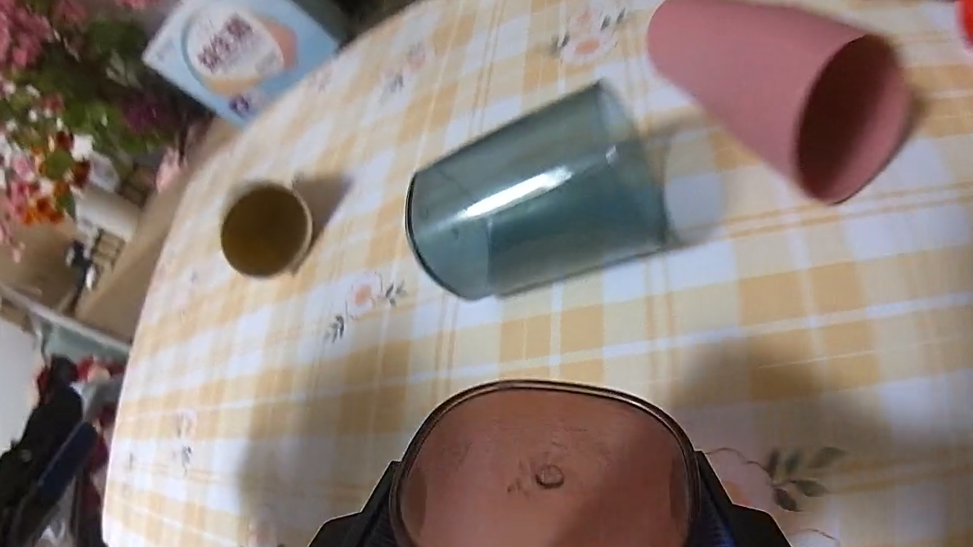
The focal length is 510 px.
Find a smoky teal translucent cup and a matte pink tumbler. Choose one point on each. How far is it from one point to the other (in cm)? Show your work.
Smoky teal translucent cup: at (558, 195), depth: about 16.9 cm
Matte pink tumbler: at (844, 91), depth: about 16.6 cm
Difference in the image plane: about 13.4 cm
Depth difference = 16.9 - 16.6 = 0.3 cm
Straight-line distance = sqrt(difference in the image plane^2 + depth difference^2) = sqrt(13.4^2 + 0.3^2) = 13.4 cm
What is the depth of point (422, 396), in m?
0.240
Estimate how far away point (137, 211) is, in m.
1.023
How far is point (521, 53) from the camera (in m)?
0.307
